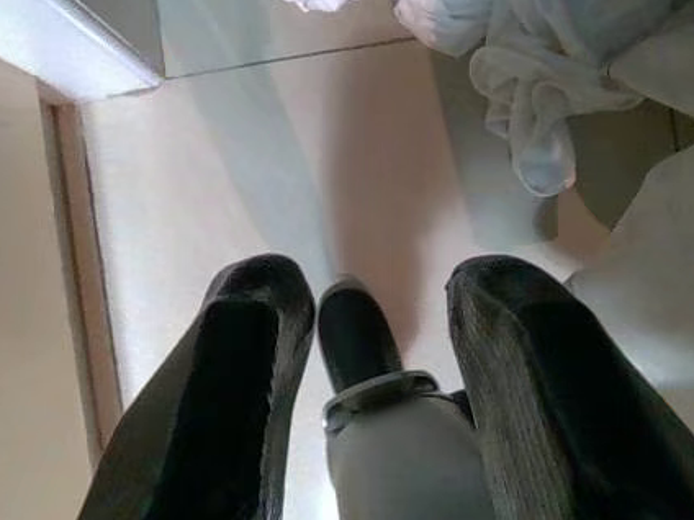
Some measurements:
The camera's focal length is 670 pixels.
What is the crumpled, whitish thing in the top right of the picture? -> It looks like a thin, see-through bag or piece of sheer fabric, bunched up in loose folds.
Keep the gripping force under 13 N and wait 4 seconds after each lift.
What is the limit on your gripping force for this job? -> The gripping force must stay under 13 N.
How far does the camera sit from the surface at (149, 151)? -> 25.6 inches.
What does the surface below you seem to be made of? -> It seems to be made of smooth, pale tiles.
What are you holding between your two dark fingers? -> Nothing that I can see.
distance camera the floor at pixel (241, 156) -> 25.7 inches.
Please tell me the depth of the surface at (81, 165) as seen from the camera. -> 25.6 inches.
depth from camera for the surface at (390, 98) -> 25.1 inches.
